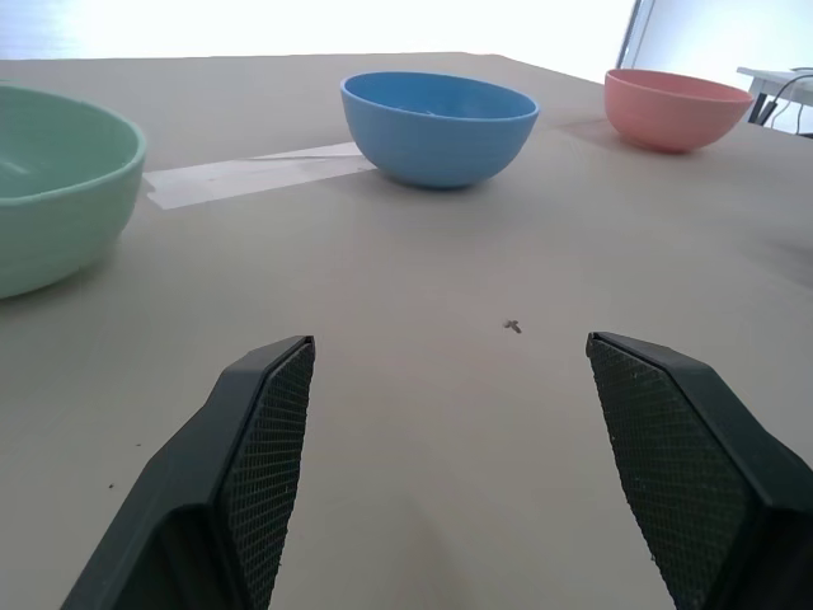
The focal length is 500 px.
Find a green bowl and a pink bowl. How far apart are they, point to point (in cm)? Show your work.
Green bowl: pixel (74, 206), depth ≈ 18.9 cm
Pink bowl: pixel (670, 113), depth ≈ 45.6 cm
Gap across the image ≈ 39.6 cm
Depth gap = 45.6 − 18.9 = 26.7 cm
Total distance = √(gap across the image² + depth gap²) = √(39.6² + 26.7²) = 47.8 cm
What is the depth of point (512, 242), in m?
0.292
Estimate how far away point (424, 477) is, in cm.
14.9
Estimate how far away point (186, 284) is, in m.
0.227
